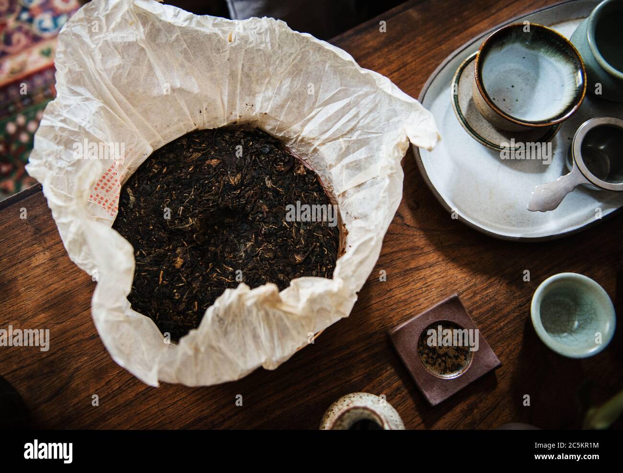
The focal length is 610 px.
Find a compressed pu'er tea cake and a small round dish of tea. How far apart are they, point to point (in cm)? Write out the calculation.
Compressed pu'er tea cake: at (221, 222), depth: about 47.7 cm
Small round dish of tea: at (442, 351), depth: about 48.0 cm
Difference across the image: about 20.2 cm
Depth difference = 48.0 - 47.7 = 0.3 cm
Distance = sqrt(difference across the image^2 + depth difference^2) = sqrt(20.2^2 + 0.3^2) = 20.2 cm
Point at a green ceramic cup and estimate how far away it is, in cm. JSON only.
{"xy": [573, 315], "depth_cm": 48.2}
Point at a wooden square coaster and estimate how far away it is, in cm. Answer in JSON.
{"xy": [443, 352], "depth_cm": 47.9}
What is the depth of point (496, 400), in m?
0.478
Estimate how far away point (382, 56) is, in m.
0.518
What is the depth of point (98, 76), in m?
0.447
